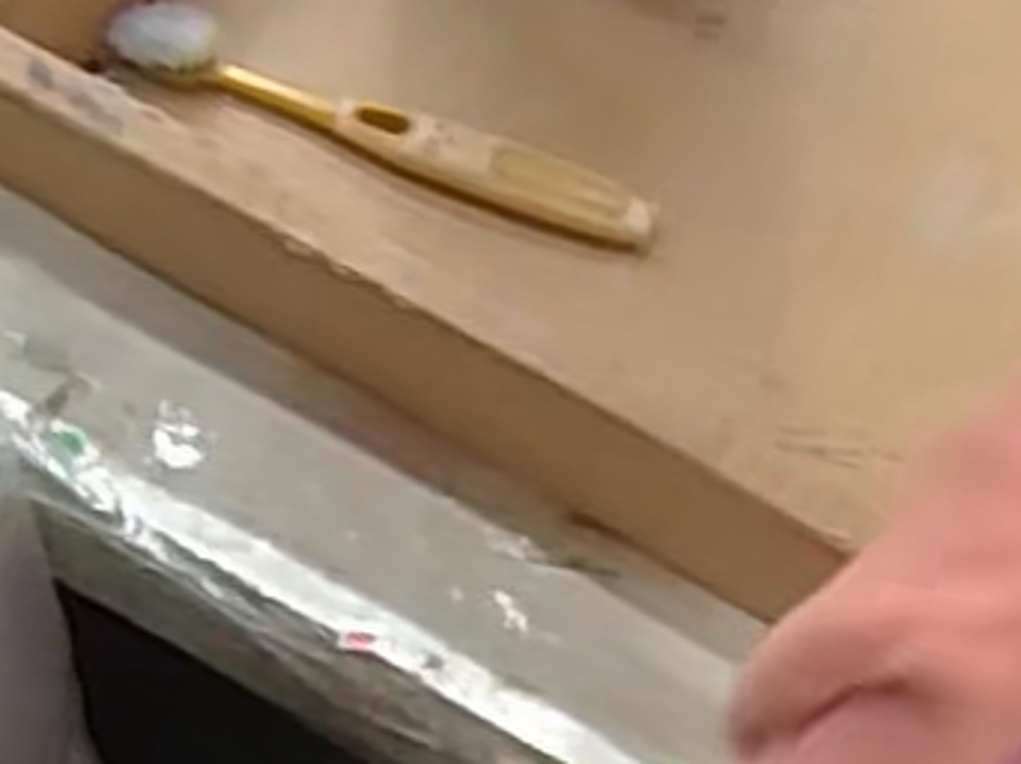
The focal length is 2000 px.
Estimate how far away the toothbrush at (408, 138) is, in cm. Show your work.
Edges: (112, 23), (655, 233)
Real size across the view ≈ 14.2 cm
Size in the image = √((655 − 112)² + (233 − 23)²) = 582 px
Depth = focal length × real size ÷ size in the image = 2000 × 14.2 ÷ 582 = 48.8 cm
